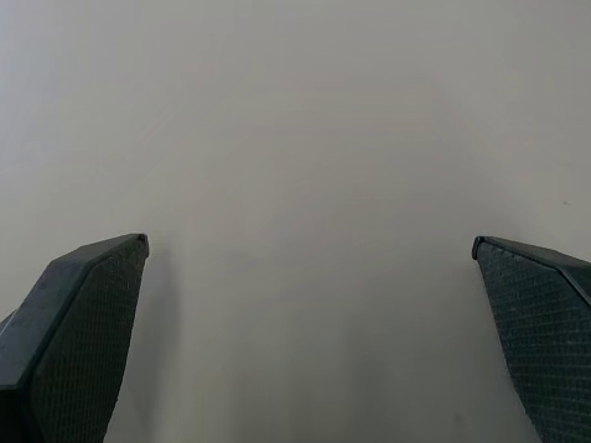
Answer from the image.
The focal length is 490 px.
Please determine how far apart the point at column 519, row 343 and the point at column 42, row 399 are.
(1) 7.3 cm (2) 12.5 cm (3) 4.3 cm
(1)
At what distance from the camera does the point at column 311, row 214 appear?
(1) 25.4 cm (2) 120.5 cm (3) 11.7 cm (4) 55.4 cm
(3)
Camera distance of the point at column 509, row 258?
(1) 8.9 cm (2) 4.7 cm
(1)
Depth to the point at column 519, row 343, please.
(1) 4.9 cm (2) 25.1 cm (3) 8.4 cm (4) 14.5 cm
(3)
Nearer to camera: the point at column 499, row 402, or the point at column 296, row 215?
(1) the point at column 499, row 402 (2) the point at column 296, row 215
(1)
